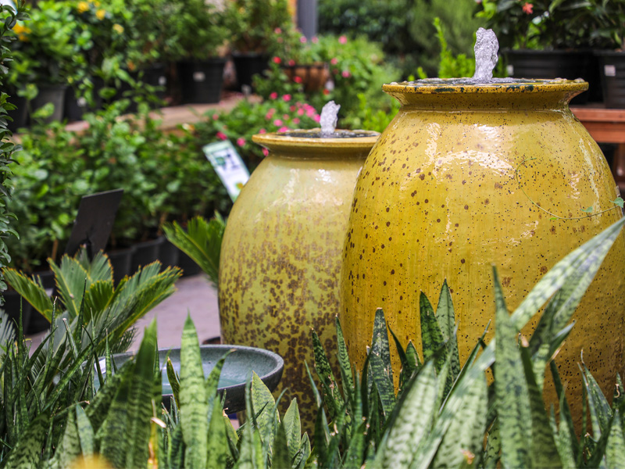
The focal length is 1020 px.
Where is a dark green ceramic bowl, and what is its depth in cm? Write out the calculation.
Location: (228, 373)
Edge pixels: (100, 365), (281, 373)
Apparent size = √((281 - 100)² + (373 - 365)²) = 181 px
True size ≈ 47.1 cm
Depth = focal length · true size / apparent size = 1020 · 47.1 / 181 = 265.4 cm
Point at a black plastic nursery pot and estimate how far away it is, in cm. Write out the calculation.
Location: (557, 68)
Edge pixels: (504, 55), (600, 78)
Apparent size = √((600 - 504)² + (78 - 55)²) = 99 px
True size ≈ 35.1 cm
Depth = focal length · true size / apparent size = 1020 · 35.1 / 99 = 361.6 cm
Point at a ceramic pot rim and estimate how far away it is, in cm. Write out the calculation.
Location: (487, 87)
Edge pixels: (382, 87), (587, 86)
Apparent size = √((587 - 382)² + (87 - 86)²) = 205 px
True size ≈ 46.7 cm
Depth = focal length · true size / apparent size = 1020 · 46.7 / 205 = 232.4 cm
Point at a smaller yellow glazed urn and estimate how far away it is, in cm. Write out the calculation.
Location: (289, 251)
Edge pixels: (284, 408), (310, 131)
Apparent size = √((310 - 284)² + (408 - 131)²) = 278 px
True size ≈ 75.9 cm
Depth = focal length · true size / apparent size = 1020 · 75.9 / 278 = 278.5 cm
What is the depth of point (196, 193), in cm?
482.0
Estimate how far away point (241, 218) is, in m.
2.850
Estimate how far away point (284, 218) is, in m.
2.778
